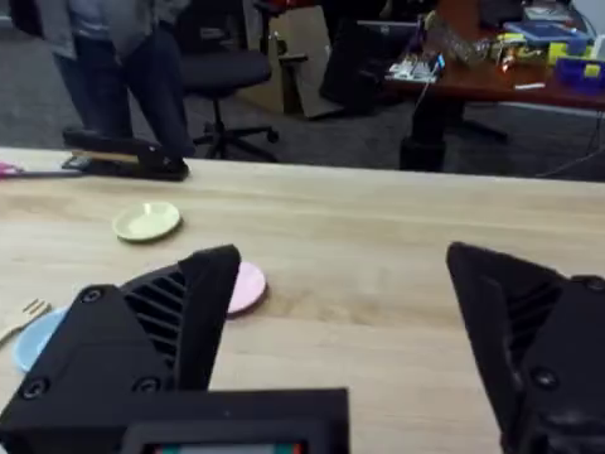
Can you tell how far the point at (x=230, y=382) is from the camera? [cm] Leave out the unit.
40.4
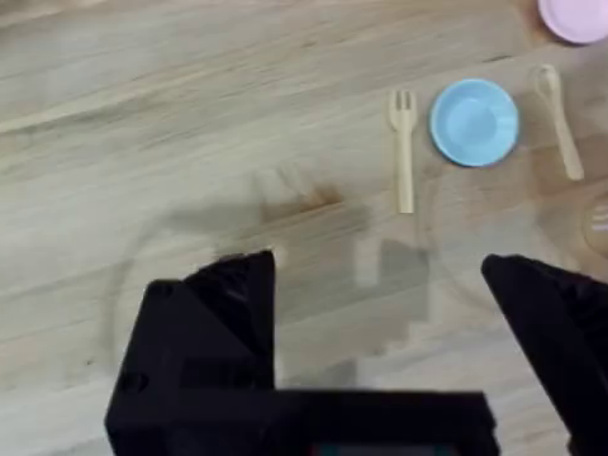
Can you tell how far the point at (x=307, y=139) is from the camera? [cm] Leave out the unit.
41.6
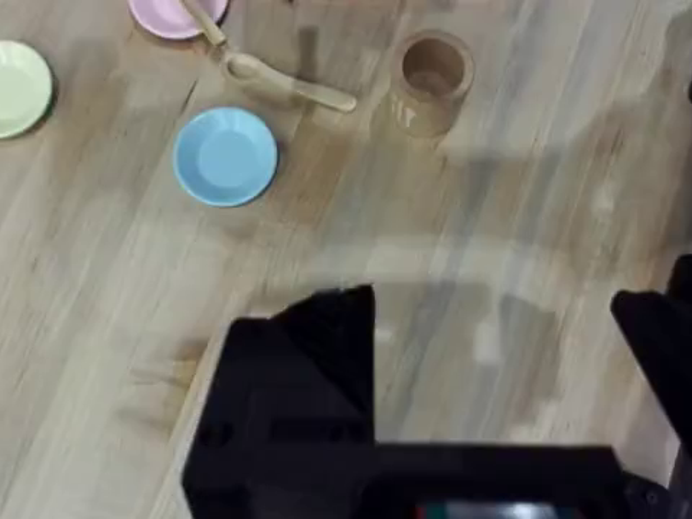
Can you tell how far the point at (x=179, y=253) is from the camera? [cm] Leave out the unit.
41.1
